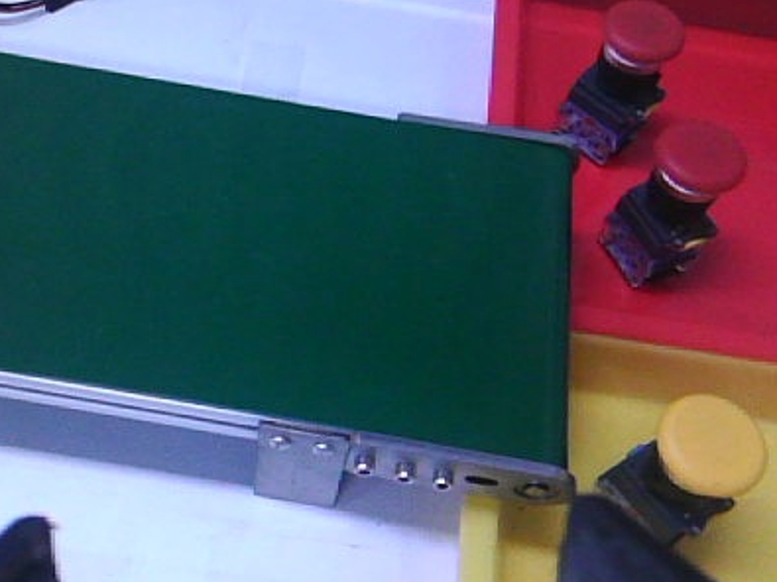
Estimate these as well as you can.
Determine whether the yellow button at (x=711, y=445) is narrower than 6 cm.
yes
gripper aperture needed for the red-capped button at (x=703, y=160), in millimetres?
34
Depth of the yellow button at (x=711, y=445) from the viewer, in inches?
13.3
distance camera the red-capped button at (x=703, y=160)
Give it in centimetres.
40.2
